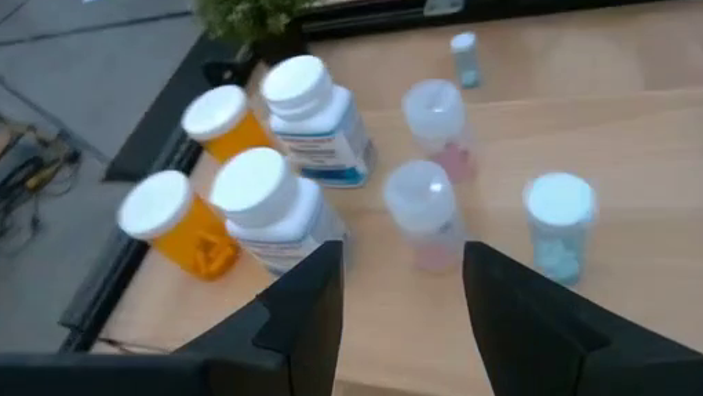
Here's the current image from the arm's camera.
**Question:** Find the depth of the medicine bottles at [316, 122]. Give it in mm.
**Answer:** The medicine bottles at [316, 122] sits about 257 millimeters away.

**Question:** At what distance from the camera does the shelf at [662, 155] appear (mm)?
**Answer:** 237 millimeters.

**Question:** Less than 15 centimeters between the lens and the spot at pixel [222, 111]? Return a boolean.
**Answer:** false

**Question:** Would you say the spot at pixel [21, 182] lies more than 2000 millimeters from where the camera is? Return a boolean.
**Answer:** true

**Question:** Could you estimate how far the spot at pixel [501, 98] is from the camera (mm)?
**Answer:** Roughly 502 millimeters from the viewpoint.

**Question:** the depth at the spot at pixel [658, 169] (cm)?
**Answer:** Estimated at 23.4 centimeters.

